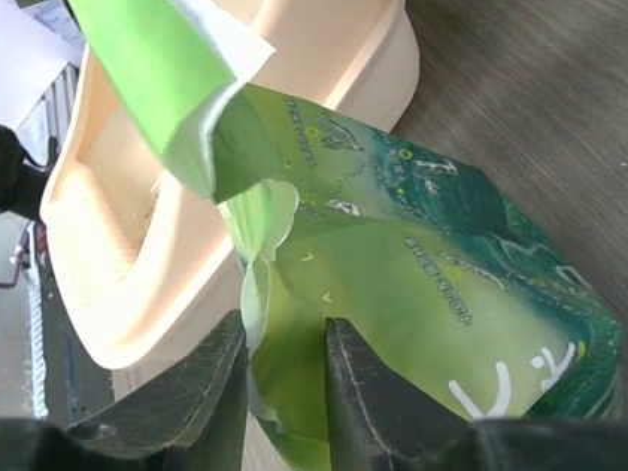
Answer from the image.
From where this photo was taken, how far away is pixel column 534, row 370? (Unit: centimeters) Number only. 15.2
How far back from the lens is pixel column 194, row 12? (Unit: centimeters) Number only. 11.3
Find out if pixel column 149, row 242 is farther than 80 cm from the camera Nope.
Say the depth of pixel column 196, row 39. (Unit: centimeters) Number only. 11.3
